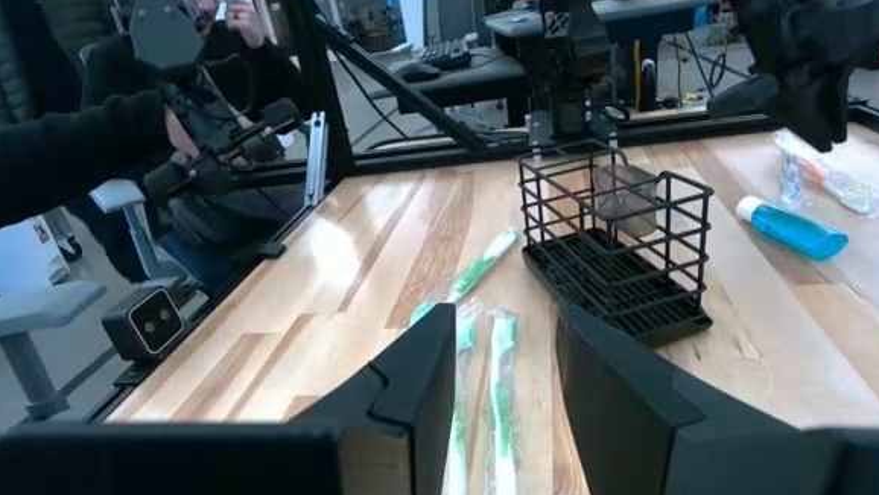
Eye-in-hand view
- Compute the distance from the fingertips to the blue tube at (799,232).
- About 39.2 centimetres.
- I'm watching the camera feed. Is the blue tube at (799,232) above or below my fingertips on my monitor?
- Above.
